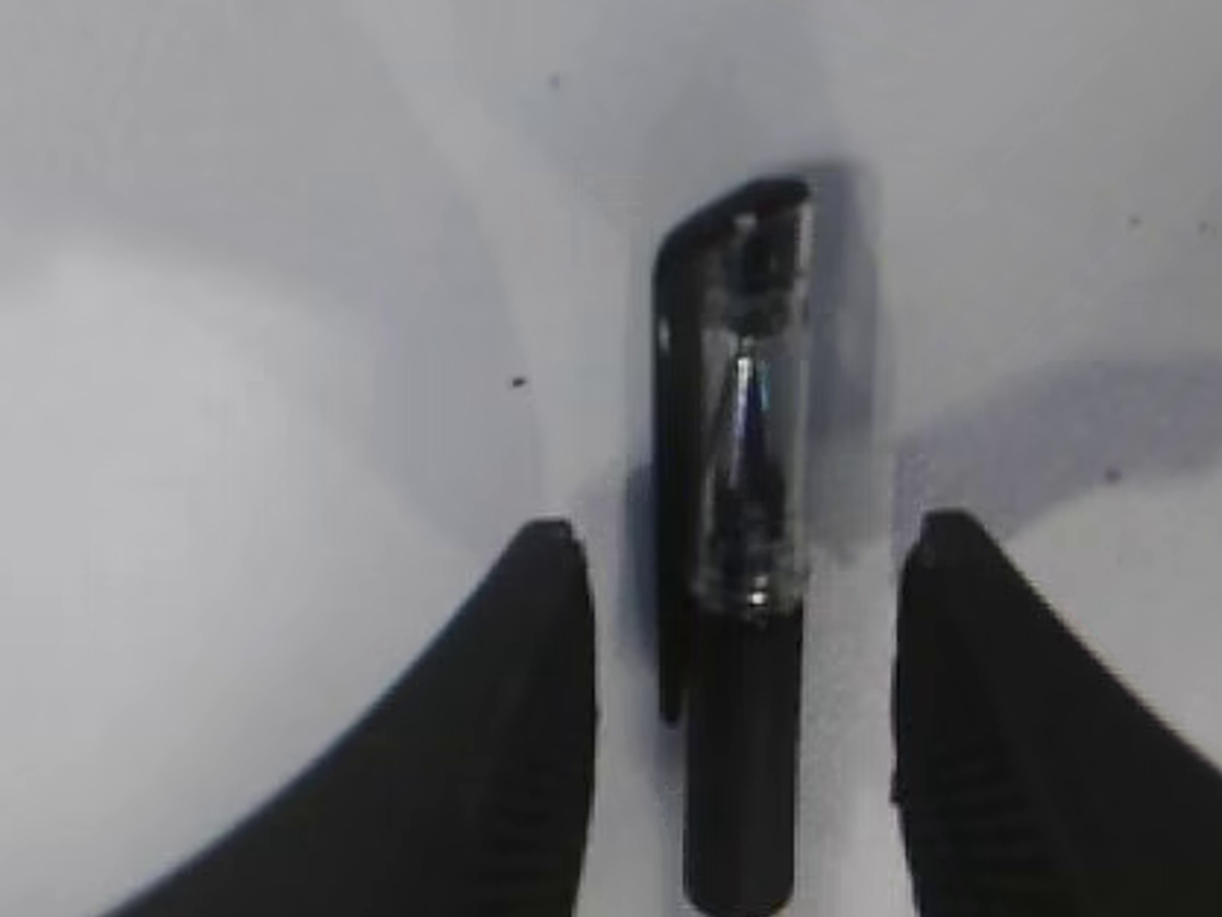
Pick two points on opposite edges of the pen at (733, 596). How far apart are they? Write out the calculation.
True span ≈ 1.3 cm
Opposite edges: (658, 595), (802, 598)
Span in pixels = √((802 - 658)² + (598 - 595)²) = 144 px
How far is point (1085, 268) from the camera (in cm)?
12.5
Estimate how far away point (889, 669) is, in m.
0.136
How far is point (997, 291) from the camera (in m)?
0.125
